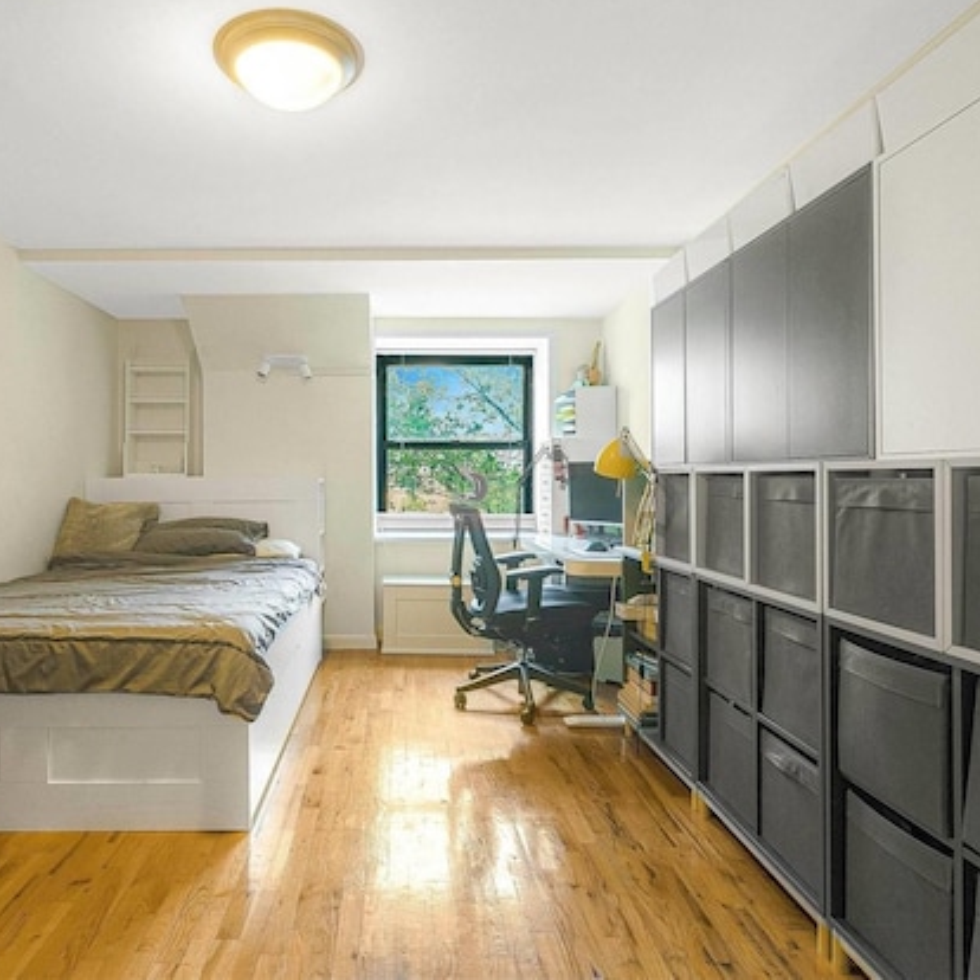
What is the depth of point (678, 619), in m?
2.830
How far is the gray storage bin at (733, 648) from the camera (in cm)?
239.5
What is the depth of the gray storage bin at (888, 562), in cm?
164.0
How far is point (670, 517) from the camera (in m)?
2.924
